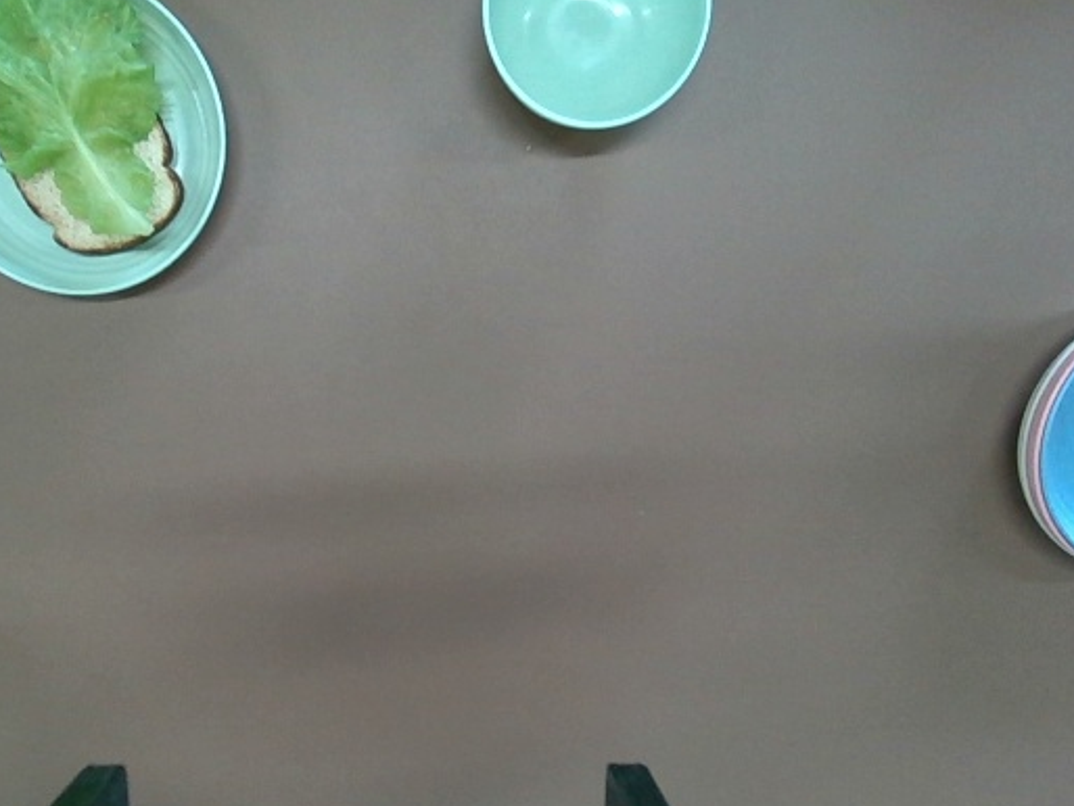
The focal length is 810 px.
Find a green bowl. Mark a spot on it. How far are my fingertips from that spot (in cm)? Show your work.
Where the fingertips would meet: at (369, 782), depth ~ 16.4 cm
Green bowl: at (592, 44), depth ~ 51.5 cm
Ahead = object depth - fingertip depth = 51.5 - 16.4 = 35.1 cm
Right of the fingertips ~ 12.0 cm
Down from the fingertips ~ -33.9 cm
Distance = sqrt(ahead**2 + right**2 + down**2) = sqrt(35.1**2 + 12.0**2 + (-33.9)**2) = 50.3 cm
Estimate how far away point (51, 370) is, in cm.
56.4
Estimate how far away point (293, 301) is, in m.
0.555
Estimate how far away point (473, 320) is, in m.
0.558
